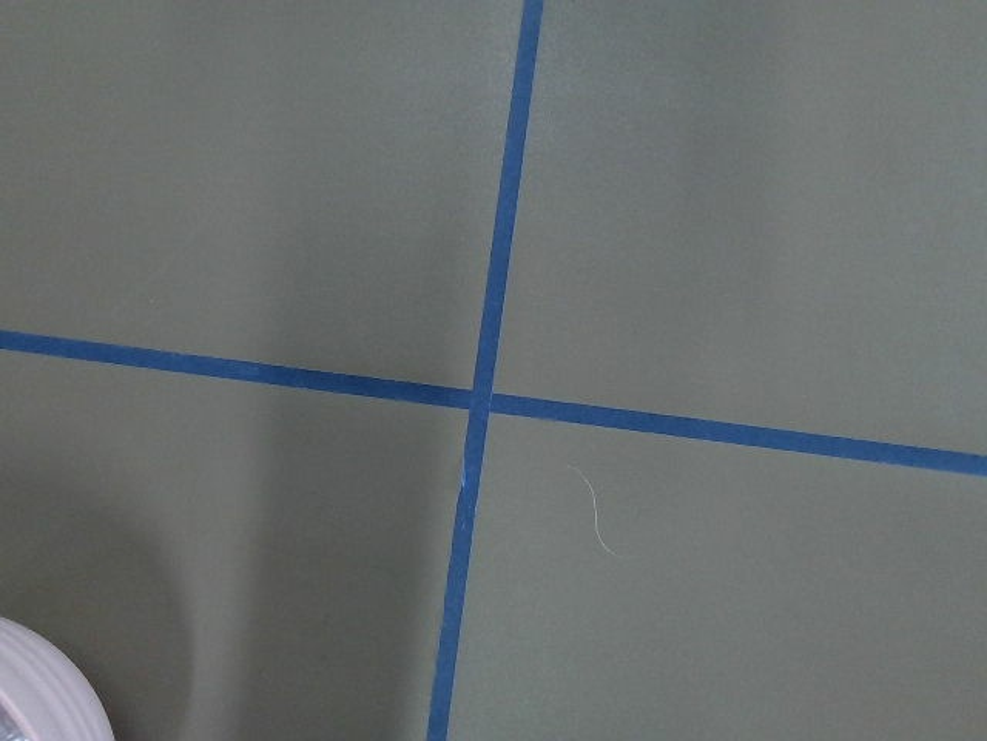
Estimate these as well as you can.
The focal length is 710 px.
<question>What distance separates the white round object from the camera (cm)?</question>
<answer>28.6cm</answer>
